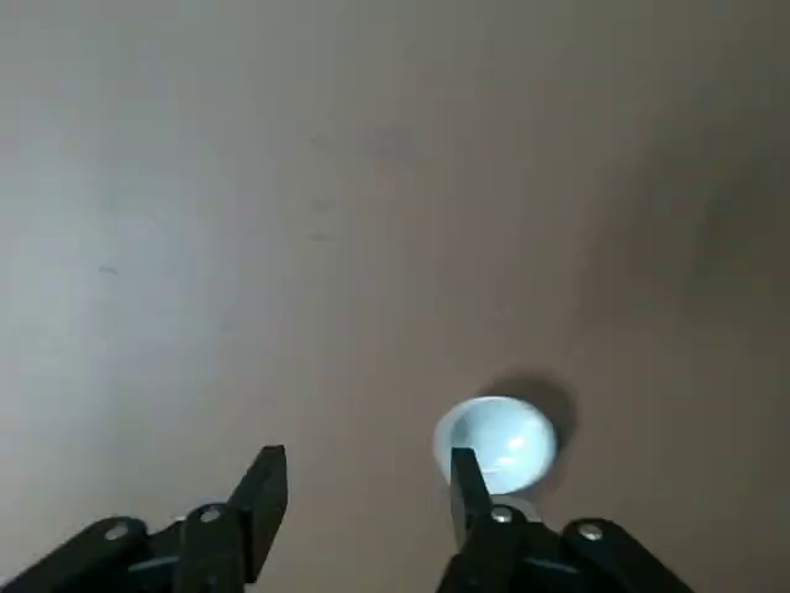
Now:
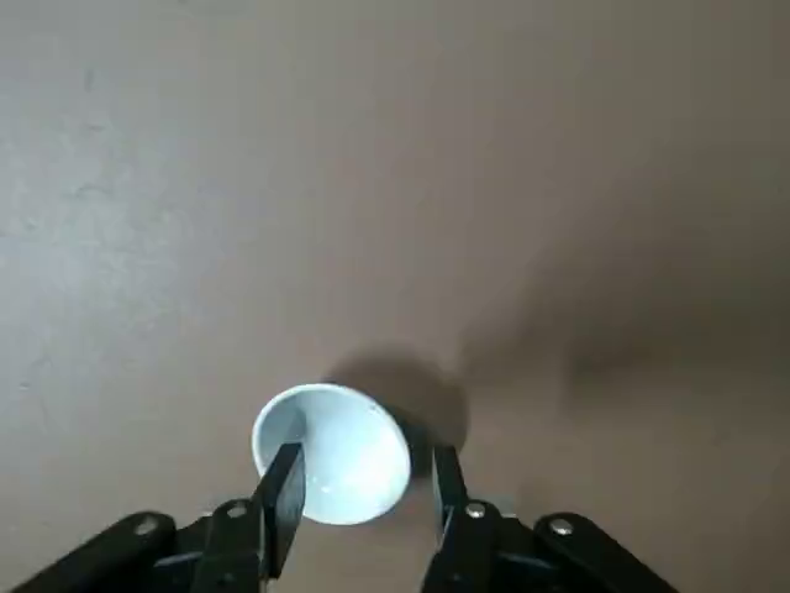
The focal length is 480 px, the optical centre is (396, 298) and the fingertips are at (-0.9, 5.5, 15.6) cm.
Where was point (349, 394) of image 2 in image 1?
[515, 400]
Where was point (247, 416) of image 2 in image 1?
[426, 426]
